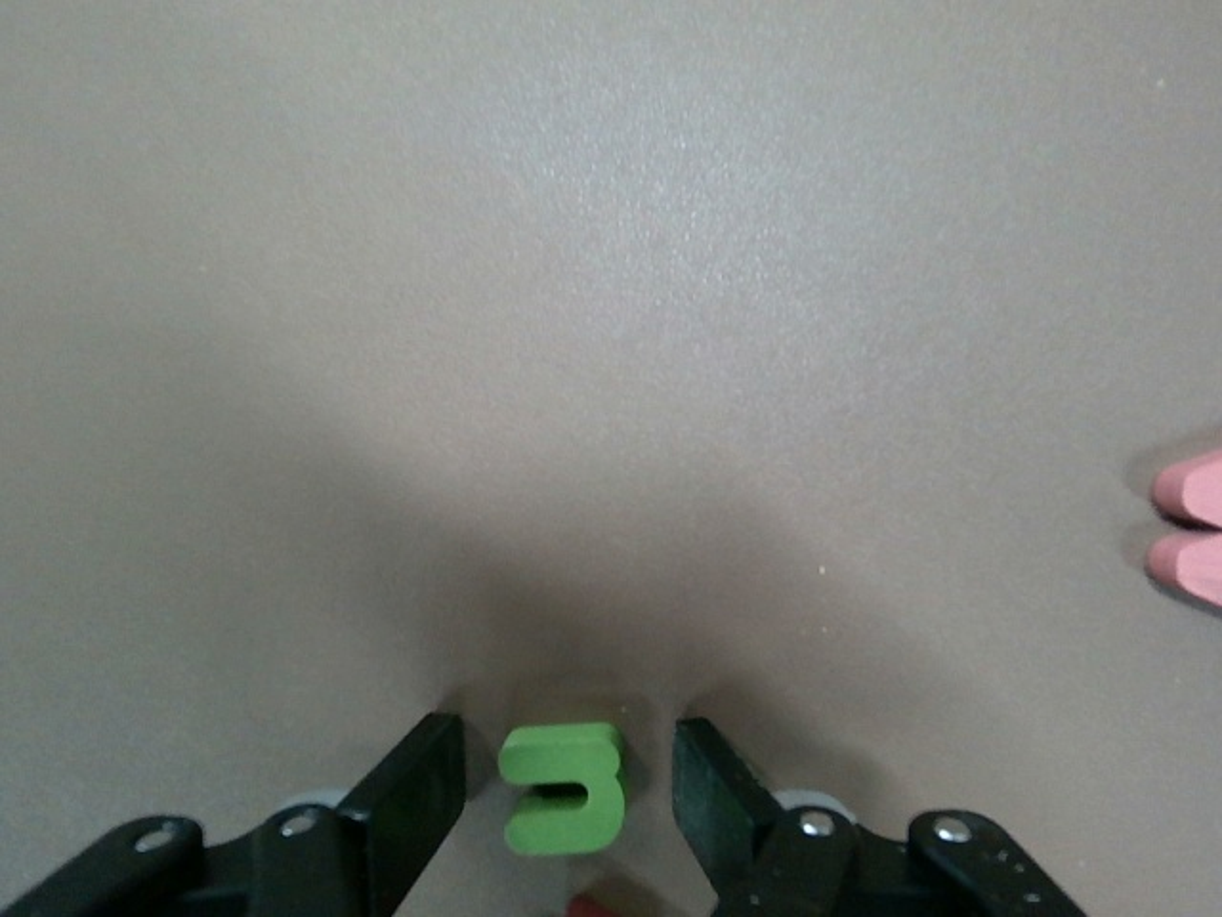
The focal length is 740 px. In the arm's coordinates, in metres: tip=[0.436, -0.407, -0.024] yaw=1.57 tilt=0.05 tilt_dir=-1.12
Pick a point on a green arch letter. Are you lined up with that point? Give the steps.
Green arch letter: pixel (562, 788)
Spot straight below the gripper: (570, 746)
Gap right in the image ≈ -0.001 m
Gap up in the image ≈ -0.003 m
Image right, in the arm's axes = (cos(yaw), sin(yaw)) = (cos(1.57), sin(1.57)) = (0.001, 1.000)
Image up, in the arm's axes = (-sin(yaw), cos(yaw)) = (-1.000, 0.001)
Move = gap right × image right + gap up × image up = -0.001 × (0.001, 1.000) + (-0.003) × (-1.000, 0.001) = (0.003, -0.001) m
Goal = tip + move = (0.436, -0.407) + (0.003, -0.001) = (0.439, -0.408) m
Distance to move = √(0.003² + (-0.001)²) = 0.003 m
Lined up (within 0.02 m)? 0.003 < 0.02, so yes
